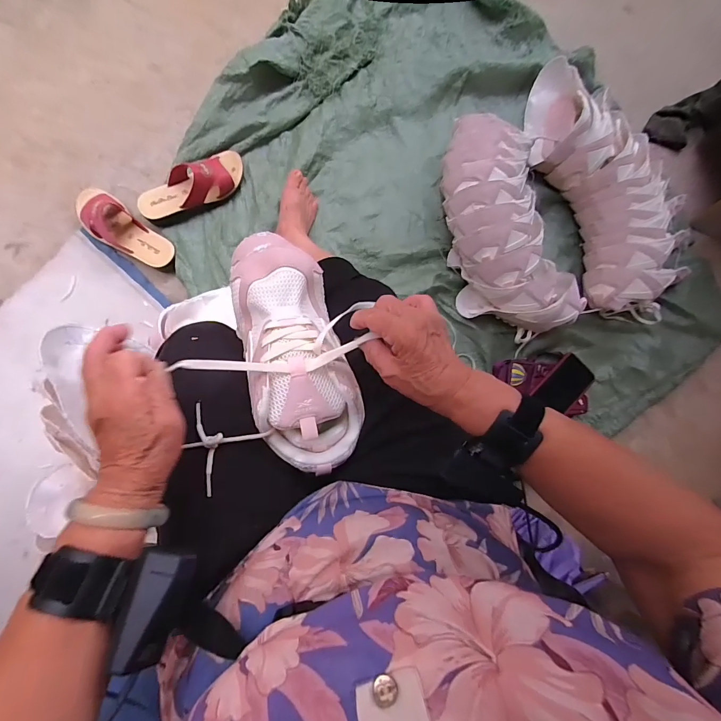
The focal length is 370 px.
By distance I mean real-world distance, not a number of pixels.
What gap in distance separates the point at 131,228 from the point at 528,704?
0.899m

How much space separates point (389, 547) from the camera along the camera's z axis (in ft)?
0.975

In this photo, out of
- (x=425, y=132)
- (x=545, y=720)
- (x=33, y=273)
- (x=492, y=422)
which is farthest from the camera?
(x=425, y=132)

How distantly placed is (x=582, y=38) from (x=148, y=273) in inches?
49.01

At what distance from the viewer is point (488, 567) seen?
0.306 metres

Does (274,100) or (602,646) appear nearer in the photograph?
(602,646)

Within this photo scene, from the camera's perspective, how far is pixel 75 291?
2.407 feet

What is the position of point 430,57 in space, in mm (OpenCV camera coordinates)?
(162, -698, 854)

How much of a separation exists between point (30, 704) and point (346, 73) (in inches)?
41.64

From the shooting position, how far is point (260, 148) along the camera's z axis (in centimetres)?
81.3

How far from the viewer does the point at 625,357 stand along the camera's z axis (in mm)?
807

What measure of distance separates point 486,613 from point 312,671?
0.329 feet

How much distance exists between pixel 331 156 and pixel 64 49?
2.064 feet

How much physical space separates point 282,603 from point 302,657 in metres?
0.084

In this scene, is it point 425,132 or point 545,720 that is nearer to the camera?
point 545,720

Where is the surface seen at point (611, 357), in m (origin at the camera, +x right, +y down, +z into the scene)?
(0.554, -0.006, 0.818)

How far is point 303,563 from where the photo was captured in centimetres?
29.6

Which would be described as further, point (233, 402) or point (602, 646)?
point (233, 402)

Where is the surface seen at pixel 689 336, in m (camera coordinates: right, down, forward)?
(0.728, -0.052, 0.819)

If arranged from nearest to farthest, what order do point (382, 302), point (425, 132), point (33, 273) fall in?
point (382, 302) → point (33, 273) → point (425, 132)

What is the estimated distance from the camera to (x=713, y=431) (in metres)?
0.830

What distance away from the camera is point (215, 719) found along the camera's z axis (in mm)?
186

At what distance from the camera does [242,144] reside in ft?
2.604
